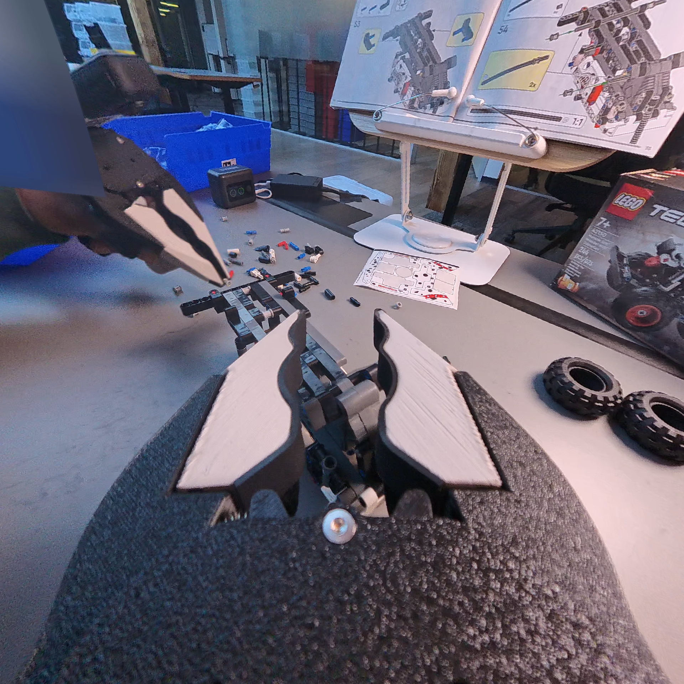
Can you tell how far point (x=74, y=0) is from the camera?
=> Around 161.0 in.
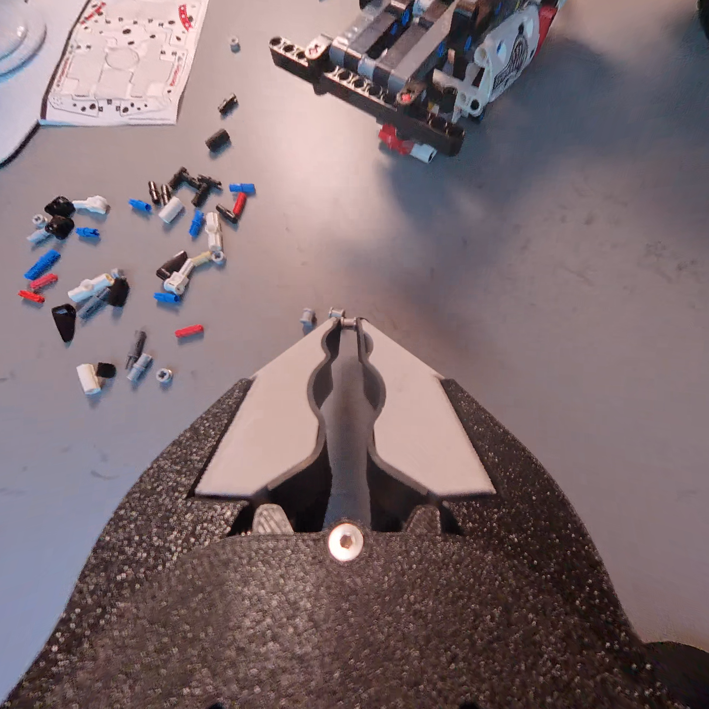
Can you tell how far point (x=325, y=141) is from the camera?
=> Around 8.0 in.
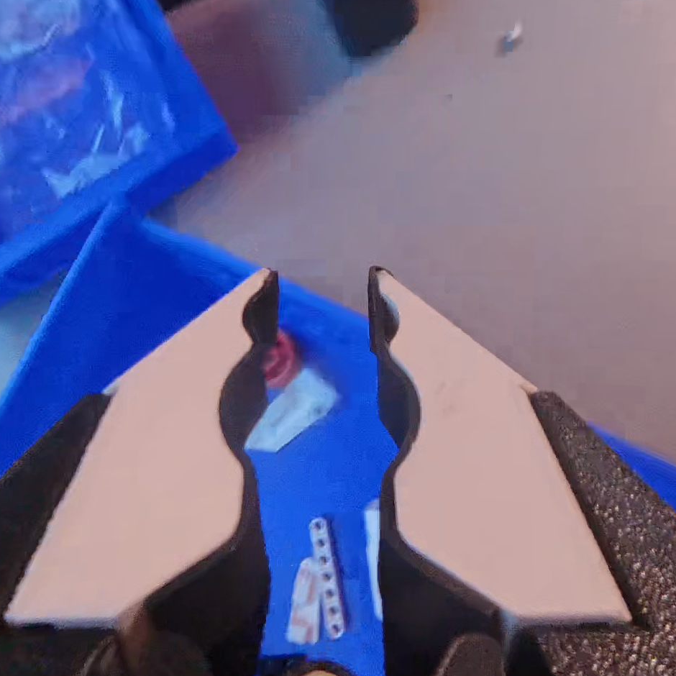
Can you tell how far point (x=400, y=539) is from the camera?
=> Around 2.8 in.
